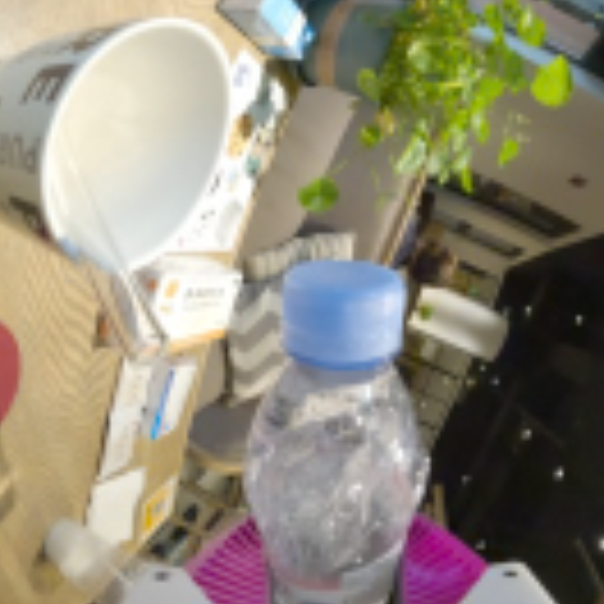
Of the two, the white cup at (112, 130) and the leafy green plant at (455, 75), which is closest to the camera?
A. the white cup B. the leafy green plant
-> A. the white cup
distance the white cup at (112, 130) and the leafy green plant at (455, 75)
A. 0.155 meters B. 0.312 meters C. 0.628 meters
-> B. 0.312 meters
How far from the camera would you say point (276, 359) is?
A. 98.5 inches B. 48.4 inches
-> B. 48.4 inches
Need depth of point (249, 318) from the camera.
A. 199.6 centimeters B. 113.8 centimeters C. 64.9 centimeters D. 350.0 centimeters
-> B. 113.8 centimeters
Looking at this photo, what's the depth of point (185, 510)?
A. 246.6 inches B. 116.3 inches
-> B. 116.3 inches
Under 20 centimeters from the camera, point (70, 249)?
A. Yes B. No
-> A. Yes
